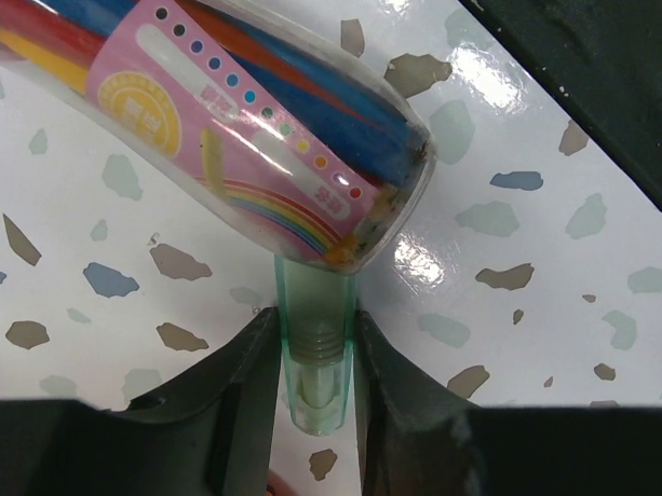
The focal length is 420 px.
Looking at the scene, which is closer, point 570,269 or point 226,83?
point 226,83

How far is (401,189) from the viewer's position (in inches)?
3.36

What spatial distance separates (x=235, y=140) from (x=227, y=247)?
63mm

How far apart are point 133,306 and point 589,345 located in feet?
0.550

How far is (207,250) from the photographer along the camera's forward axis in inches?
5.60

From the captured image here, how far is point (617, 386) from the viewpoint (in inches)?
6.33

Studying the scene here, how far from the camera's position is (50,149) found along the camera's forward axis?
0.427ft

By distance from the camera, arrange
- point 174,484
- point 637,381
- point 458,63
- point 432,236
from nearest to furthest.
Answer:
1. point 174,484
2. point 458,63
3. point 432,236
4. point 637,381

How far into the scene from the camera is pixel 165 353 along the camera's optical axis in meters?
0.159

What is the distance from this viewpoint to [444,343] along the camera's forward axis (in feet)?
0.507

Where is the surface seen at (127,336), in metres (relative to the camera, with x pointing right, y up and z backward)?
(-0.075, -0.033, -0.157)

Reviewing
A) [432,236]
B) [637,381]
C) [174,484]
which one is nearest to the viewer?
[174,484]

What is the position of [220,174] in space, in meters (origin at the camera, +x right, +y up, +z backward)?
(-0.023, 0.016, -0.089)

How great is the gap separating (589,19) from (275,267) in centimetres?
11.5

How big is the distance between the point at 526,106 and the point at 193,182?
3.77 inches

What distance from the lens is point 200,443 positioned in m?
0.056

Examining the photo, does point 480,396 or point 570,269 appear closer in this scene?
point 570,269

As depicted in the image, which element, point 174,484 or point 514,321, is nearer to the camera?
point 174,484

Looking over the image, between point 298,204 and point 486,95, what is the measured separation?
7.2cm

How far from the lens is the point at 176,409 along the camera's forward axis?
0.219ft

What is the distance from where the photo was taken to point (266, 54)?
0.080 meters

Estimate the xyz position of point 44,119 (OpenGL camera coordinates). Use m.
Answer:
(-0.086, 0.039, -0.127)

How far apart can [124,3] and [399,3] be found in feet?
0.226
